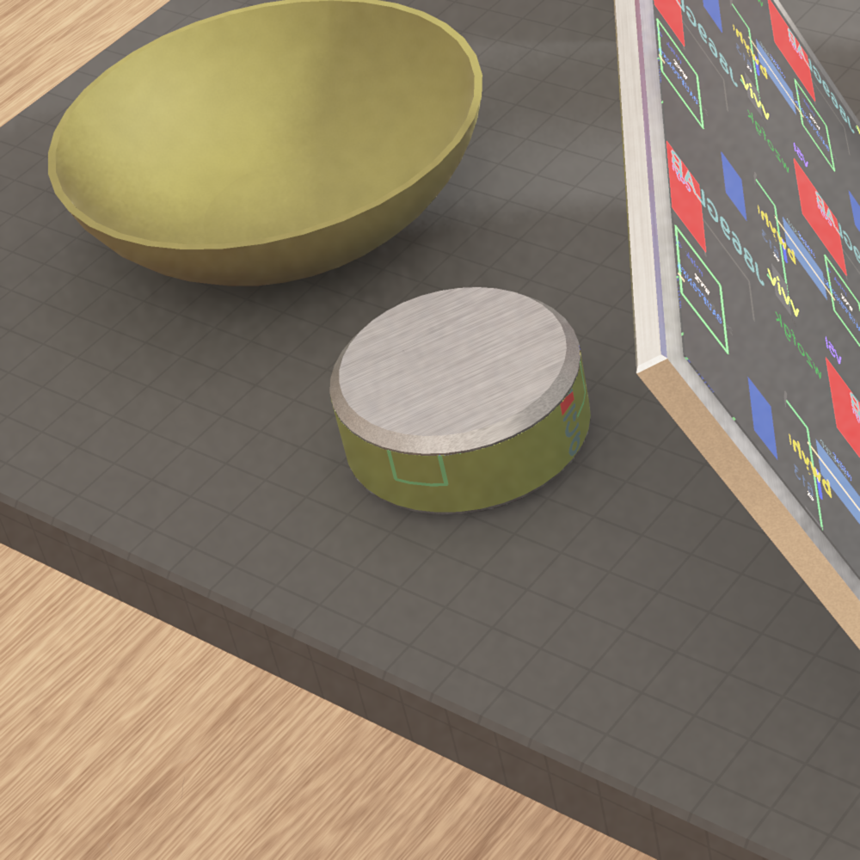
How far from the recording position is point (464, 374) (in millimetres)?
745

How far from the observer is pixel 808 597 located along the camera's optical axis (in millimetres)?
690

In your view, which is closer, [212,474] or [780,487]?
[780,487]

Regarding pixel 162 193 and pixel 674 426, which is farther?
pixel 162 193

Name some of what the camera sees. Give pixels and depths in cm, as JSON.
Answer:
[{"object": "bowl", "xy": [269, 139], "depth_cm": 92.7}]

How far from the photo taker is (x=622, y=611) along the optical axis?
700 millimetres

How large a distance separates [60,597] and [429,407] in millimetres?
1217

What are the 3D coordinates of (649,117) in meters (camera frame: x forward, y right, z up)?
(0.579, 0.056, 0.080)

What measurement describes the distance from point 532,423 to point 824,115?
15.2 cm

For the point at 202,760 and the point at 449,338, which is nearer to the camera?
the point at 449,338

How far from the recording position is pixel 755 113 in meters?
0.68

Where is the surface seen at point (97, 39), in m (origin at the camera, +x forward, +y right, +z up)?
(2.609, -0.384, 0.452)

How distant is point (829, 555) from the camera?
547 mm

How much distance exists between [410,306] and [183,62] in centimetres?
20.6

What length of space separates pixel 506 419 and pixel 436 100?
0.698 feet

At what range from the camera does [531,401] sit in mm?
729

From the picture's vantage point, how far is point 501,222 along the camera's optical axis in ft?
2.84

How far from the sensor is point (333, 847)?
5.404 feet
